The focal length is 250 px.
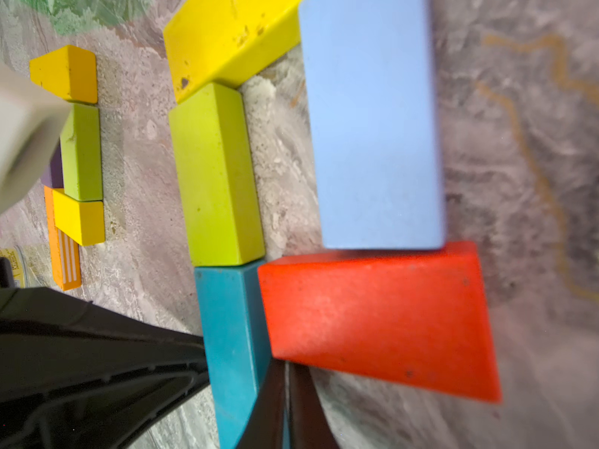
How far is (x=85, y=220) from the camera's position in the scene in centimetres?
17.2

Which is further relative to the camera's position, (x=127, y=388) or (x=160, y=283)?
(x=160, y=283)

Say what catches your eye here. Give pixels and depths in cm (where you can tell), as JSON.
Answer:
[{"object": "purple block", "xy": [52, 173]}, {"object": "yellow block", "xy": [228, 43], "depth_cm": 7.8}, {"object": "lime green block", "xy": [216, 174], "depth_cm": 8.9}]

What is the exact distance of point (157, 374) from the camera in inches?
3.82

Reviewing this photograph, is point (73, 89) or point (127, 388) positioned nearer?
point (127, 388)

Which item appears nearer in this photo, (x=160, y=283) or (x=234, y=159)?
(x=234, y=159)

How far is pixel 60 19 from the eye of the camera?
0.597 ft

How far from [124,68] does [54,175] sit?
0.409ft

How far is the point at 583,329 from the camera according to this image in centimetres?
5.7

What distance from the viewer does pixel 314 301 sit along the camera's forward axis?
0.073 meters

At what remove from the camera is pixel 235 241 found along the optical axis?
8.8 cm

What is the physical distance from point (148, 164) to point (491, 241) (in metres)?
0.157

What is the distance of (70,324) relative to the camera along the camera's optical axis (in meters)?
0.086

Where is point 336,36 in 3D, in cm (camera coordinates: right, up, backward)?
(0.9, 4.2, -6.0)

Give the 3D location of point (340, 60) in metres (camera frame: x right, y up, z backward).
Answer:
(0.010, 0.037, -0.061)

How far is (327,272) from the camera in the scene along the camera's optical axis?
0.070m

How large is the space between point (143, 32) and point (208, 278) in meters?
0.126

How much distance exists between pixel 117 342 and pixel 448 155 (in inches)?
4.79
